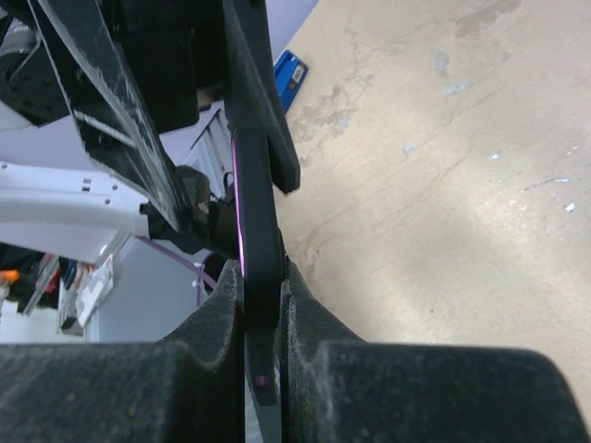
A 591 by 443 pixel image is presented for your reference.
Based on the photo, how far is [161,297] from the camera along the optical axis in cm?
66.3

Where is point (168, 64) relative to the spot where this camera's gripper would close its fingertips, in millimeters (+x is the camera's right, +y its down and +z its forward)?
(-48, -92, 38)

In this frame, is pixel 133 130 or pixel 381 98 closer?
pixel 133 130

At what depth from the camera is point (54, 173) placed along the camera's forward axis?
412 mm

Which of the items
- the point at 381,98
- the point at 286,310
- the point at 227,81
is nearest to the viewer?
the point at 286,310

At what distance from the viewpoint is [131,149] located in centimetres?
17.2

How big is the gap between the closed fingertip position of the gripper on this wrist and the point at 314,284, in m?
0.292

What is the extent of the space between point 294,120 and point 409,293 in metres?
0.305

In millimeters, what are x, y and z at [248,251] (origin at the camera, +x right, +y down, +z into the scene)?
(-14, 9, 118)

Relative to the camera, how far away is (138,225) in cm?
43.3

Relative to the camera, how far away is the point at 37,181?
1.323 ft

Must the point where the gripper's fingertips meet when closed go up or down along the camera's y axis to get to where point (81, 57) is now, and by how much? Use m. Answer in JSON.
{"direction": "up", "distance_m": 0.077}

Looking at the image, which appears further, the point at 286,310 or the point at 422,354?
the point at 286,310

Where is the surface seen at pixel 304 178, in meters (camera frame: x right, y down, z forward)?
(0.010, -0.053, 0.503)

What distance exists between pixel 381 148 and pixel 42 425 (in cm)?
42.3

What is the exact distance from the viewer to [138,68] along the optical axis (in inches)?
7.12

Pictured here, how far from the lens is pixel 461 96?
378mm

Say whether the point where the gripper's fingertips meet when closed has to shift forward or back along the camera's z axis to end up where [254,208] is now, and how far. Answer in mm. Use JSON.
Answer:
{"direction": "back", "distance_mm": 21}

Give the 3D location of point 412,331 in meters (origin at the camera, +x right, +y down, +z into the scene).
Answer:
(0.097, 0.092, 0.340)

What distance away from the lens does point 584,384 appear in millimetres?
251

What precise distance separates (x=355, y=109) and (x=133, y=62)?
33.6 cm

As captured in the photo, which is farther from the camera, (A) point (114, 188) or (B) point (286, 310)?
(A) point (114, 188)

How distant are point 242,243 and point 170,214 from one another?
1.59 inches

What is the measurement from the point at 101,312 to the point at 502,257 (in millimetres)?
801

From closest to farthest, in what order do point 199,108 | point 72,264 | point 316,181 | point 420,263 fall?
1. point 199,108
2. point 420,263
3. point 316,181
4. point 72,264

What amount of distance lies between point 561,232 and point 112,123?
29.2cm

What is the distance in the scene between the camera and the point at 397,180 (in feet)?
1.313
